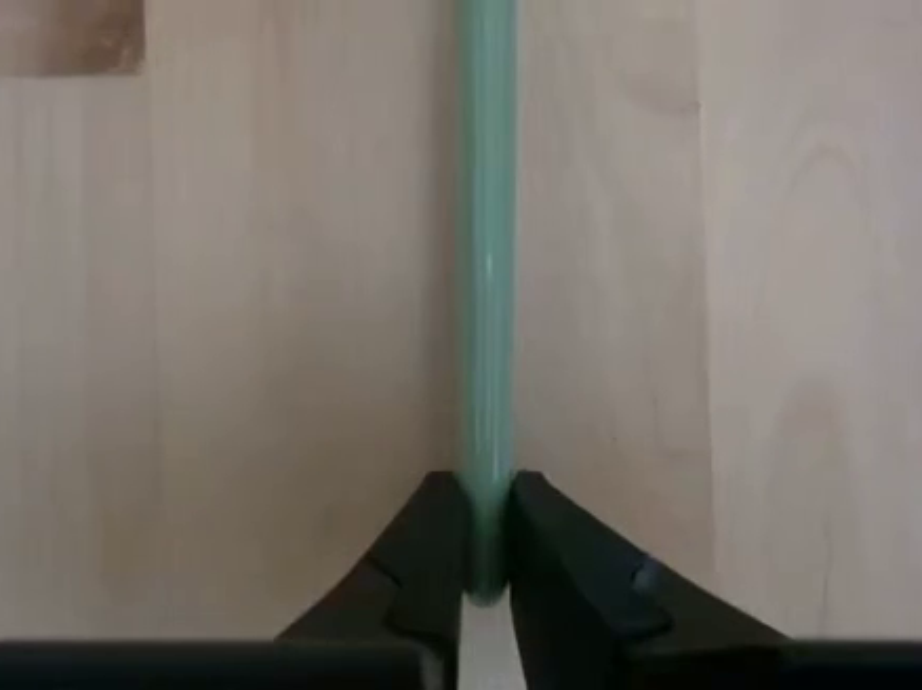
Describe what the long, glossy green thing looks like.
a smooth rod or handle
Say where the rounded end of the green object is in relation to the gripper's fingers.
between the fingers
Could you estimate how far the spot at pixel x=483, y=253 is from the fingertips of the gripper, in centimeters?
4.0
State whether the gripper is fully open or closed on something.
closed on something
